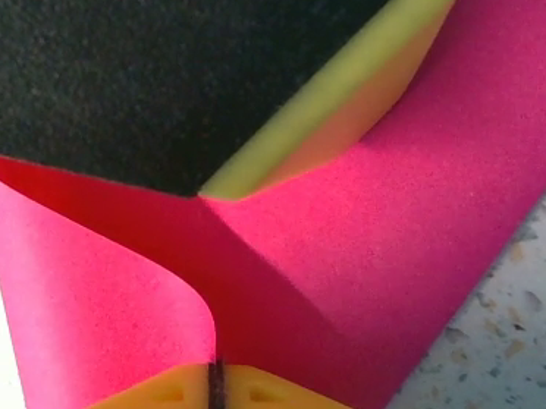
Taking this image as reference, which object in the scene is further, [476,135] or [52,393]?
[52,393]

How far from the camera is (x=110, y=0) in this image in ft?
0.148

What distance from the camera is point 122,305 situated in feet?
0.354

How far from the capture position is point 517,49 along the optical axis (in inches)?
3.49

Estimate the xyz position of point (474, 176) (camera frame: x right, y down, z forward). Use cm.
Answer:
(3.0, -0.4, 9.1)

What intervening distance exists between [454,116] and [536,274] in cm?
2.7

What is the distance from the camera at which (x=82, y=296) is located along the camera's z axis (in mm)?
109

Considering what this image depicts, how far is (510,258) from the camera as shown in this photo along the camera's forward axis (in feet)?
0.299

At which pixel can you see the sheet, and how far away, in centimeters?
(518, 46), 8.9 centimeters

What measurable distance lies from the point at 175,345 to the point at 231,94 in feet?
0.214

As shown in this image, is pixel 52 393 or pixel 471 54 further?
pixel 52 393

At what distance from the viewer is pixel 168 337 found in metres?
0.107

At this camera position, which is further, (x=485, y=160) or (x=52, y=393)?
(x=52, y=393)

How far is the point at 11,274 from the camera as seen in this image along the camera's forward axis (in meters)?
0.115

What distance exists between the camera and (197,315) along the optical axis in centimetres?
10.5

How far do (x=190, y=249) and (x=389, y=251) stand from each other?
0.115 feet

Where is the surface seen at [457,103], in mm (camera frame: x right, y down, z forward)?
(28, -16, 91)

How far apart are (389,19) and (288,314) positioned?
0.193ft
